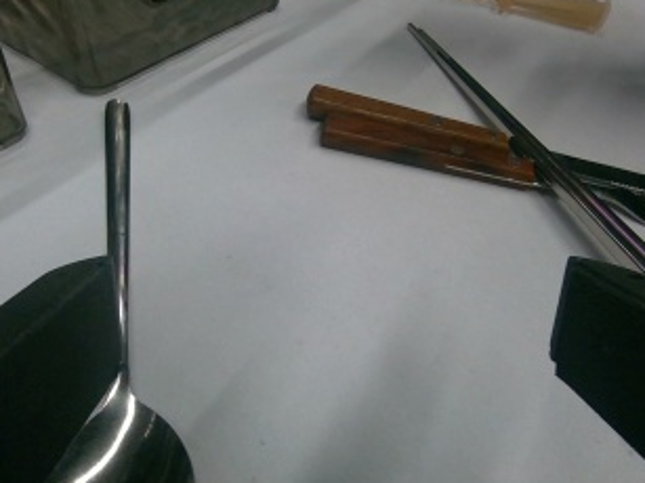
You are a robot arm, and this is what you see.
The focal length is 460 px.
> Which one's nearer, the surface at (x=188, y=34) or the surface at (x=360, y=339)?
surface at (x=360, y=339)
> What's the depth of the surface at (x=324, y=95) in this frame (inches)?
8.4
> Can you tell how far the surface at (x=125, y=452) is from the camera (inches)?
4.3
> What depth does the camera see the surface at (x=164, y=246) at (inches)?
6.2
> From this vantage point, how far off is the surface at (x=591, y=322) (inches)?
3.0
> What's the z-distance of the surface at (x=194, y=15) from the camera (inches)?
8.9
